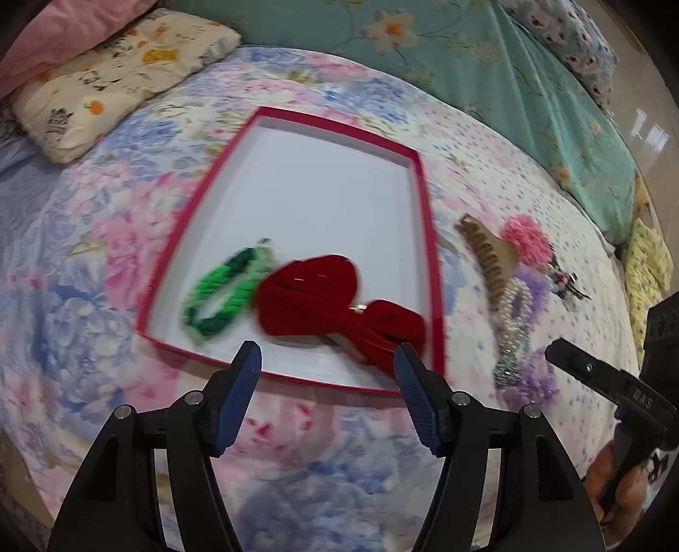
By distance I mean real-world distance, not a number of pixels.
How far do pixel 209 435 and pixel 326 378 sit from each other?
0.399 ft

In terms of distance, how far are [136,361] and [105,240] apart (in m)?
0.115

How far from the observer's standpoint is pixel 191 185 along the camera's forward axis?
216 millimetres

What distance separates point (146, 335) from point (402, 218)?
0.847 ft

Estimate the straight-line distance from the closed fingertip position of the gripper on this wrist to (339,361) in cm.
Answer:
5.8

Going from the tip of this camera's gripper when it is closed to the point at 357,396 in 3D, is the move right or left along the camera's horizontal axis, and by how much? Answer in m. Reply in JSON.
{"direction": "right", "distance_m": 0.021}

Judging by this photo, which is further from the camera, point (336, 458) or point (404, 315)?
point (404, 315)

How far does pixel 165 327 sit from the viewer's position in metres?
0.155

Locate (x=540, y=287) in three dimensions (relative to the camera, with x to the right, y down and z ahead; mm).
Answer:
(276, 10, 256)

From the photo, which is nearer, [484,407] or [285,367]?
[484,407]

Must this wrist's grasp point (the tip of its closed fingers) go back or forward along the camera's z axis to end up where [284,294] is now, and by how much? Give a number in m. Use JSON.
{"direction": "forward", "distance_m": 0.044}

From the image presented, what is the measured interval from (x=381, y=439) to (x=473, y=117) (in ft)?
2.069

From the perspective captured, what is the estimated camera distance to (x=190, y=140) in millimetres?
245

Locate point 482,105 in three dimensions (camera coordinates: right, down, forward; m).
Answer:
(0.345, -0.387, 0.412)

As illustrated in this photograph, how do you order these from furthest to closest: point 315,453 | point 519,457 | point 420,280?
point 420,280 > point 315,453 > point 519,457

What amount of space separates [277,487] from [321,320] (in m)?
0.124

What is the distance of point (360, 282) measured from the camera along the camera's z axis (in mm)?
219

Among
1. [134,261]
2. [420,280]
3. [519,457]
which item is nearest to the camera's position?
[519,457]

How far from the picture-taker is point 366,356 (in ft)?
0.563

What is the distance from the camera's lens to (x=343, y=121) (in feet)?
1.087

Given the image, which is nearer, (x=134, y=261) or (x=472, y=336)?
(x=134, y=261)

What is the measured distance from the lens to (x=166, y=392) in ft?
0.460

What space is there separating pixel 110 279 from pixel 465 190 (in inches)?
17.79

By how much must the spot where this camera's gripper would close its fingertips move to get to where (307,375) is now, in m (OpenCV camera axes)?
(-0.014, 0.031, 0.042)

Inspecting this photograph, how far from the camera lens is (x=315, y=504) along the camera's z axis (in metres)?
0.135

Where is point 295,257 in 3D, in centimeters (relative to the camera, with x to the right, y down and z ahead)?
(-2.6, -1.8, 21.4)

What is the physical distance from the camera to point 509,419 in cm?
6.3
